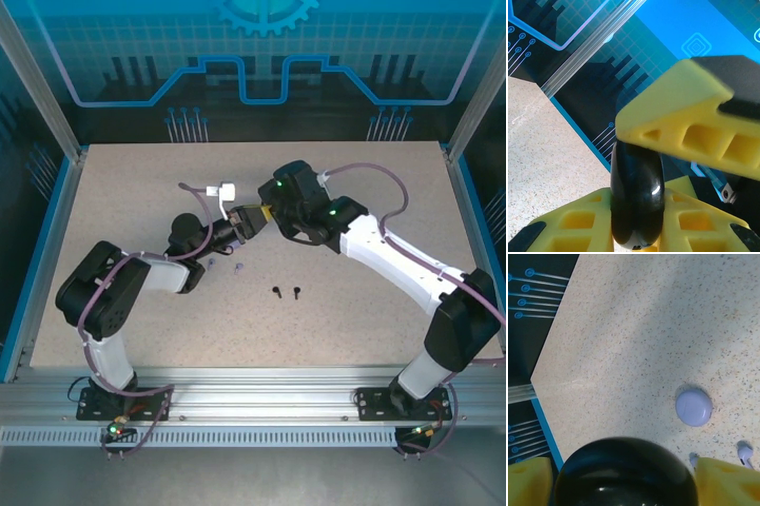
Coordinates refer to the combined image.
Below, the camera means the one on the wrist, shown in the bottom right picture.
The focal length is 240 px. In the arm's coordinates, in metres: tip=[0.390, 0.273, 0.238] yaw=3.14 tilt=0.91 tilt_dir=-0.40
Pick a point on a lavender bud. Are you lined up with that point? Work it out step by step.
Lavender bud: at (744, 451)
Spot straight below the gripper: (622, 470)
Error right in the image ≈ -0.041 m (as if seen from straight overhead; perspective puts the point's pixel right of the landing spot)
Error up in the image ≈ -0.072 m (as if seen from straight overhead; perspective puts the point's pixel above the landing spot)
Image right, in the arm's axes = (cos(yaw), sin(yaw)) = (cos(3.14), sin(3.14)) = (-1.000, 0.002)
Image up, in the arm's axes = (-sin(yaw), cos(yaw)) = (-0.002, -1.000)
Move = error right · image right + error up · image up = -0.041 · (-1.000, 0.002) + (-0.072) · (-0.002, -1.000) = (0.041, 0.072) m
New position = tip + move = (0.390, 0.273) + (0.041, 0.072) = (0.431, 0.345) m
Length of the move = √(0.041² + 0.072²) = 0.083 m
Lined up (within 0.02 m)? 0.083 ≥ 0.02, so no
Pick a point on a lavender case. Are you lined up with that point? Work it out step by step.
Lavender case: at (693, 407)
Spot straight below the gripper: (622, 470)
Error right in the image ≈ -0.100 m (as if seen from straight overhead; perspective puts the point's pixel right of the landing spot)
Error up in the image ≈ -0.029 m (as if seen from straight overhead; perspective puts the point's pixel above the landing spot)
Image right, in the arm's axes = (cos(yaw), sin(yaw)) = (cos(3.14), sin(3.14)) = (-1.000, 0.002)
Image up, in the arm's axes = (-sin(yaw), cos(yaw)) = (-0.002, -1.000)
Move = error right · image right + error up · image up = -0.100 · (-1.000, 0.002) + (-0.029) · (-0.002, -1.000) = (0.100, 0.029) m
New position = tip + move = (0.390, 0.273) + (0.100, 0.029) = (0.490, 0.302) m
Length of the move = √(0.100² + 0.029²) = 0.104 m
Lined up (within 0.02 m)? 0.104 ≥ 0.02, so no
